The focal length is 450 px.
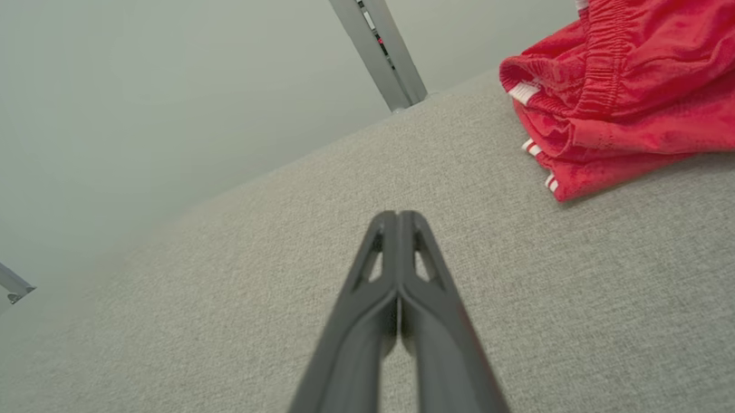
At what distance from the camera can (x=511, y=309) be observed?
0.209 m

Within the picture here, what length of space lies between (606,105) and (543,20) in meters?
0.496

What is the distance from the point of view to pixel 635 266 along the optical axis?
19.3 centimetres

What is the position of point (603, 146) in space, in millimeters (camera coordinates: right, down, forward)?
(115, -30, 213)

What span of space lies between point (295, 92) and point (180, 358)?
1.698 ft

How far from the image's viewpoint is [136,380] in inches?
12.28

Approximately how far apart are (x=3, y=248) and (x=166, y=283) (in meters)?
0.832

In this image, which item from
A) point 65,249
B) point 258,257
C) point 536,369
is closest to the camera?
point 536,369

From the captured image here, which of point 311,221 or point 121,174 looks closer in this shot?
point 311,221

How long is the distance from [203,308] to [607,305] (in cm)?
26.6

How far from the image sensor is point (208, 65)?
71.2 centimetres

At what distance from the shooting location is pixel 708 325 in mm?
165

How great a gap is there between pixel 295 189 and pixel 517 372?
0.272 metres

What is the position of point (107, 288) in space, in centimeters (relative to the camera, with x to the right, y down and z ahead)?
(-25.8, 8.1, 45.6)

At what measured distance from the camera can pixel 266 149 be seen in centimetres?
80.0

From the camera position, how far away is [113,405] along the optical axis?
305mm

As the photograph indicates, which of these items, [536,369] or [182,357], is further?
[182,357]

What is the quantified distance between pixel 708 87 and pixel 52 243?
3.685ft

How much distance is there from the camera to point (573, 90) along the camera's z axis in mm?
241

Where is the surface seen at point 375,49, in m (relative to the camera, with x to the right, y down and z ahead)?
(0.014, -0.247, 0.691)

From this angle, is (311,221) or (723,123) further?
(311,221)

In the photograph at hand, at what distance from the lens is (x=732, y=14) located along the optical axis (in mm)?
199

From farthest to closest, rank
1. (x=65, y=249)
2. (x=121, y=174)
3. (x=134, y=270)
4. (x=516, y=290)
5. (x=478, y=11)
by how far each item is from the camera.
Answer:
(x=65, y=249) → (x=121, y=174) → (x=478, y=11) → (x=134, y=270) → (x=516, y=290)
